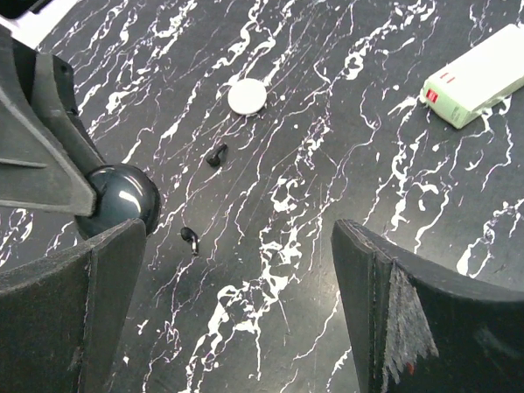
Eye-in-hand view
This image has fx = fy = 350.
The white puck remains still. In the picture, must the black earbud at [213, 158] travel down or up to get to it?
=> up
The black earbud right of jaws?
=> no
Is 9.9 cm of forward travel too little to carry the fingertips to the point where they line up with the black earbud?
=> yes
